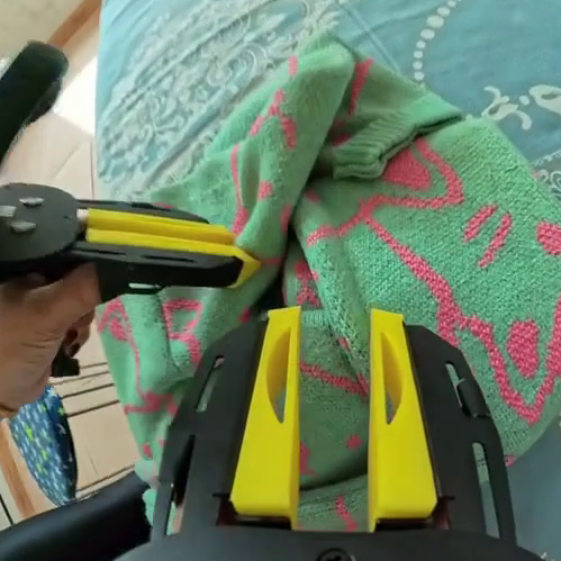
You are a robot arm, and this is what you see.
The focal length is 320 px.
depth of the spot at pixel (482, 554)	3 centimetres.
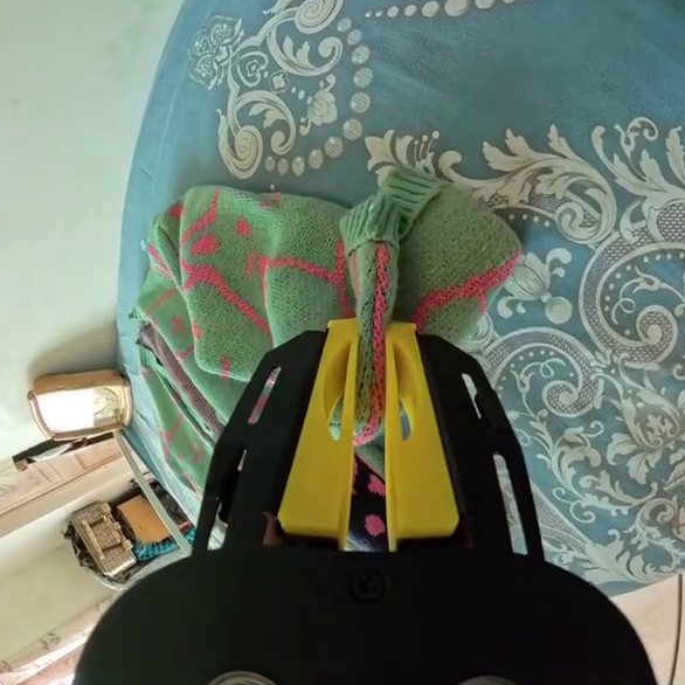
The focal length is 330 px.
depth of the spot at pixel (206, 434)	64 centimetres.
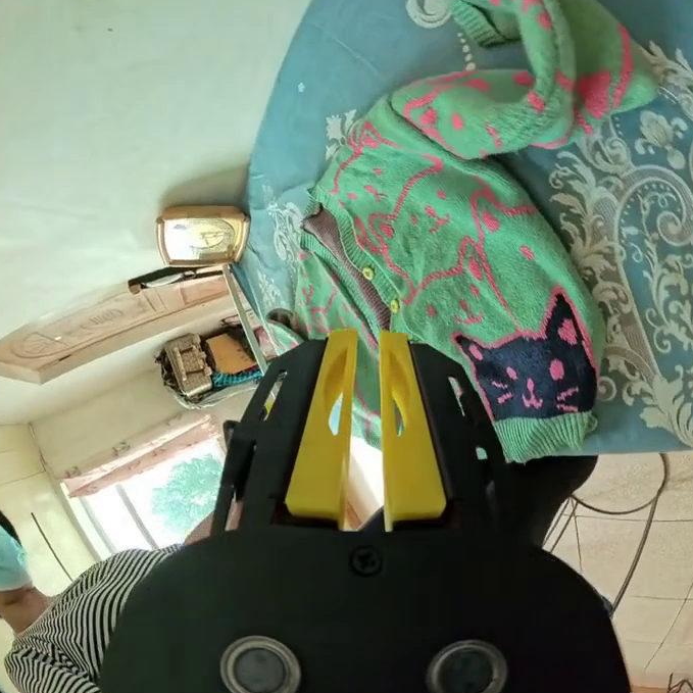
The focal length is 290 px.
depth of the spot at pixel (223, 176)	89 centimetres.
